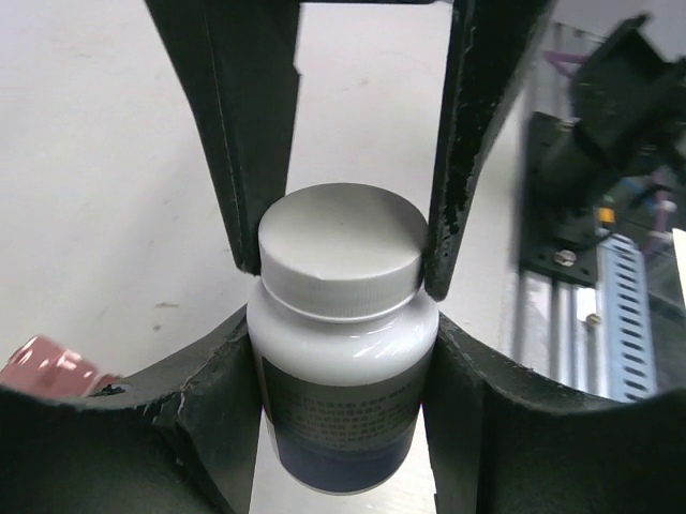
I'm trying to figure out how much farther back the surface at [12, 251] is than the surface at [330, 315]. Any idea? In inches, please. No need to be exact. Answer in JSON.
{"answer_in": 8}
I'm trying to figure out how much farther back the surface at [160, 211] is than the surface at [458, 200]. Any idea? In inches, please. No need to be exact. Answer in JSON.
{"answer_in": 9}
I'd like the distance from the camera to the surface at [526, 388]. In inches, please. No need to be exact. Answer in JSON.
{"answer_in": 3}
I'd like the distance from the camera to the surface at [444, 206]. In inches, please. No need to be exact. Answer in JSON.
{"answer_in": 3}
Estimate, in the real 3D scene, the distance from the surface at [282, 232] to the surface at [526, 388]. In inches, please. No need to be exact. Answer in JSON.
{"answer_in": 2}
i need the depth for the surface at [282, 232]
In inches, please. No need to be exact. Answer in JSON.
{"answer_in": 4}
Any idea how far the surface at [444, 206] is from the surface at [160, 211]? In inches, please. No need to be exact. Answer in JSON.
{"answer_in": 11}
The surface at [330, 315] from the surface at [12, 251], distance? In inches, please. No need to be exact. Answer in JSON.
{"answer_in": 12}
